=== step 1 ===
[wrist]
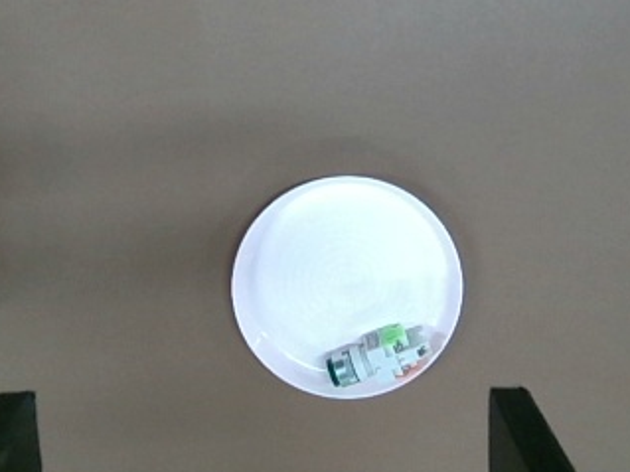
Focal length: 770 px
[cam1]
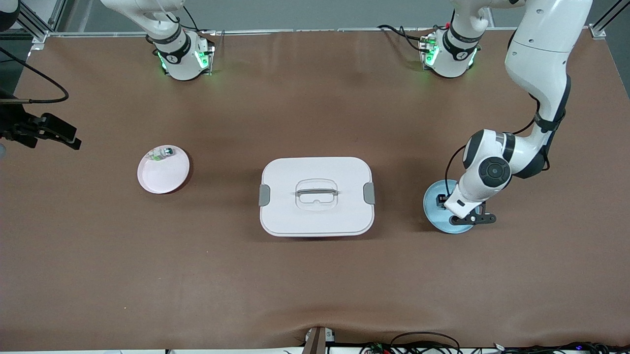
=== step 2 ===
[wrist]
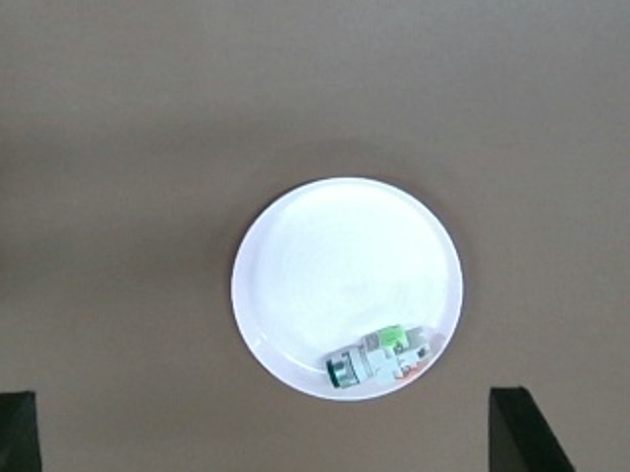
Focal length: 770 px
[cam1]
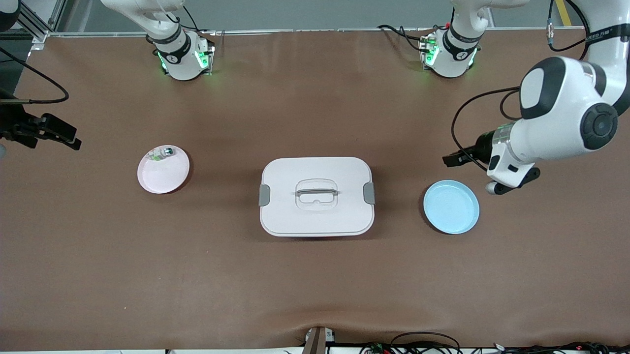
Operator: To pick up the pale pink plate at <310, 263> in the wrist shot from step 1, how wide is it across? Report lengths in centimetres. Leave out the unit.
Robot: 18.6
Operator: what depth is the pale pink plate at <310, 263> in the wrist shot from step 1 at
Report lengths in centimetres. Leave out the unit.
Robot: 61.7
